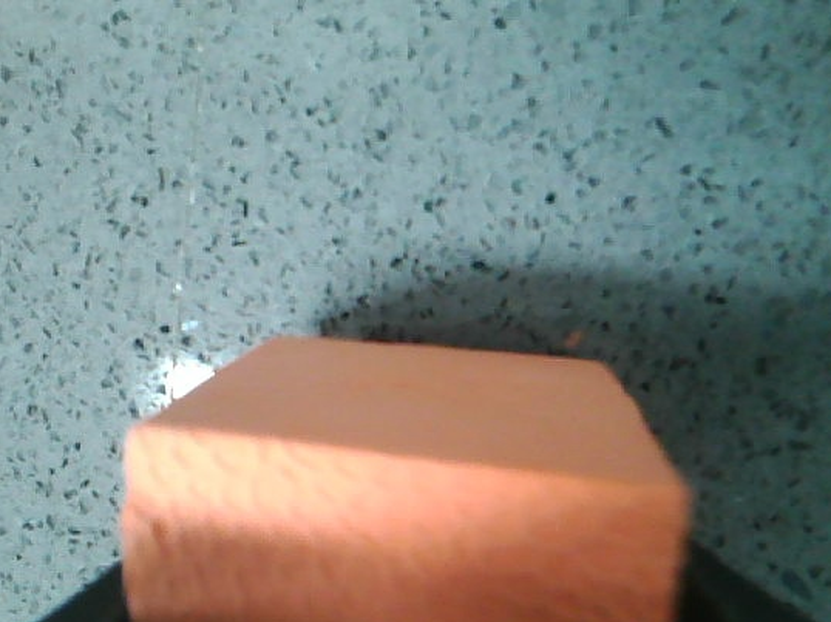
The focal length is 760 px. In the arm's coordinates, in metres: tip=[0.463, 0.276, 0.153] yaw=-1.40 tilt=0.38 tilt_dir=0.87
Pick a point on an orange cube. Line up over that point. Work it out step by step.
Orange cube: pixel (400, 525)
Where the gripper would land: (422, 561)
Gap right in the picture ≈ 0.006 m, ignoring height (the point only appears left of the landing spot because of the viewpoint)
Gap up in the picture ≈ 0.015 m
Picture right, in the arm's axes = (cos(yaw), sin(yaw)) = (cos(-1.40), sin(-1.40)) = (0.170, -0.985)
Picture up, in the arm's axes = (-sin(yaw), cos(yaw)) = (0.985, 0.170)
Move = gap right × picture right + gap up × picture up = 0.006 × (0.170, -0.985) + 0.015 × (0.985, 0.170) = (0.016, -0.003) m
Target = tip + move = (0.463, 0.276) + (0.016, -0.003) = (0.479, 0.273) m
Length of the move = √(0.016² + (-0.003)²) = 0.016 m
Lined up to begin with (within 0.02 m)? 0.016 < 0.02, so yes
